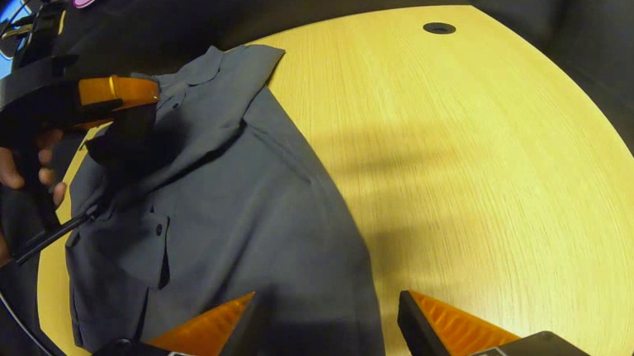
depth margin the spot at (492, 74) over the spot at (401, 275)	86 mm.
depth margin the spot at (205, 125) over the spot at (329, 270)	137 mm.
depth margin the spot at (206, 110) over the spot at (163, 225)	98 mm.
